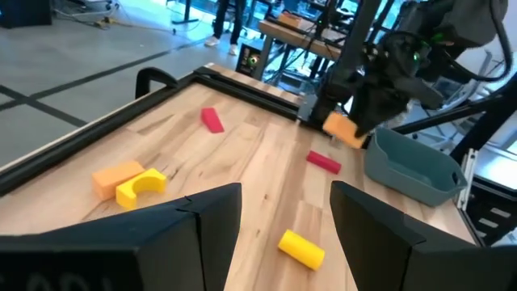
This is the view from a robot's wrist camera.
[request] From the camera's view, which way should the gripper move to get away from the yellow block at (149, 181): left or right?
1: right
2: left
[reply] 1: right
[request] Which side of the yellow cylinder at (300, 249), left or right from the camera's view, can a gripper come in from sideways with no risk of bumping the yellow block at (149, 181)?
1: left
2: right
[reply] 2: right
